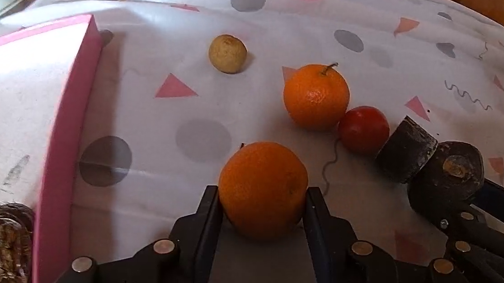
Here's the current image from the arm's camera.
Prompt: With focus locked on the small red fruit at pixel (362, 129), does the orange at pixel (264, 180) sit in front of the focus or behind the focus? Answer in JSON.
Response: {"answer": "in front of the focus"}

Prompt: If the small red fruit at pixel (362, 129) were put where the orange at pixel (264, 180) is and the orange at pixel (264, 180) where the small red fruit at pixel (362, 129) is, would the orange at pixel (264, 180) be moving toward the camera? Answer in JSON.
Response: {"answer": "no"}

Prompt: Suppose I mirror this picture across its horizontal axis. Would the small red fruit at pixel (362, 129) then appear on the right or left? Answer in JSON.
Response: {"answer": "right"}

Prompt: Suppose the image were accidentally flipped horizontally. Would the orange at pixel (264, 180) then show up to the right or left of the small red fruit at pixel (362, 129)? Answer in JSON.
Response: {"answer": "right"}

